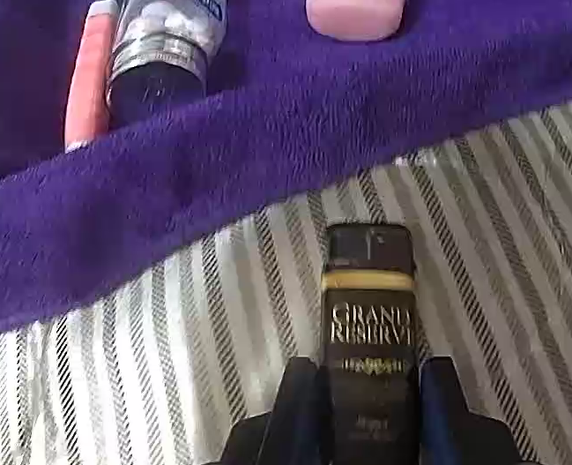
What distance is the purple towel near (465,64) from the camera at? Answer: 13.4 cm
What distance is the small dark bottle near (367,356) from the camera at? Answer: 11.9 cm
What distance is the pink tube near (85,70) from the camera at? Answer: 17.1 cm
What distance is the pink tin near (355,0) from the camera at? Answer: 16.8 cm
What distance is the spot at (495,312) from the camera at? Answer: 12.9 cm
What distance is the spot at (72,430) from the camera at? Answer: 13.0 cm
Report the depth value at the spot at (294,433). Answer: 9.4 cm
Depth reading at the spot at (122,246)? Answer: 14.0 cm
